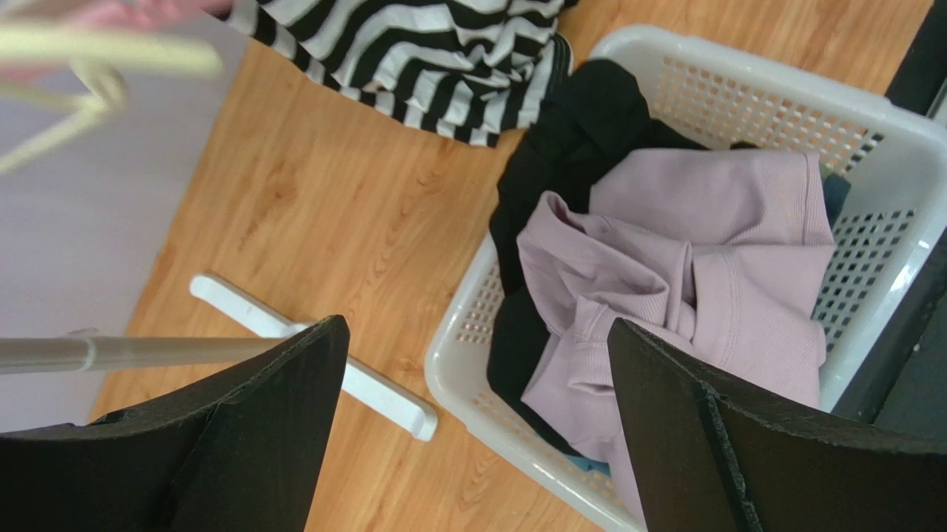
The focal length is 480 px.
quick one: gripper goes right, does it move away from the lilac garment at <695, 256>? Return a boolean.
Answer: False
What is the camera-frame offset (left/right, up/down, forward/back) of the white basket at <725, 94> relative to the lilac garment at <695, 256>? Measure in inches. No need to be exact.
Answer: Right: 2 inches, then up: 5 inches, then forward: 3 inches
